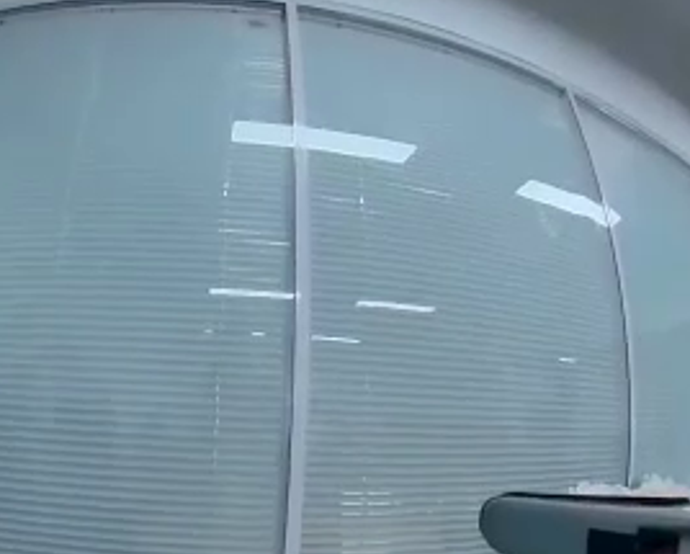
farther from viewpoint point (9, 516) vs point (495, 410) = point (495, 410)
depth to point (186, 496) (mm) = 666
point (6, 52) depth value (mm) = 906
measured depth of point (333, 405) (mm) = 849
